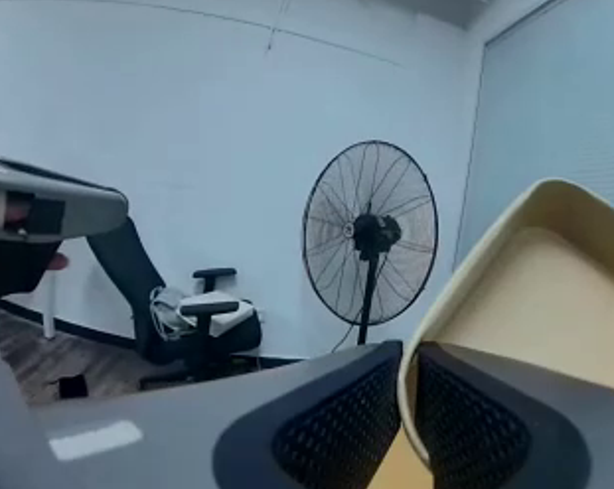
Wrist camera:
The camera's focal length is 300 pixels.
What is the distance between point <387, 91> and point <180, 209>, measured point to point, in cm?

140.3

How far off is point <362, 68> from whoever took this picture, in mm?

1630

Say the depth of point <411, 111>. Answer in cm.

165.4

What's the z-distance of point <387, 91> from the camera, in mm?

1645

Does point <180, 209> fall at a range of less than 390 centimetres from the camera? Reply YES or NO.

YES

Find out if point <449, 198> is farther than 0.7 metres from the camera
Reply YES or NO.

YES

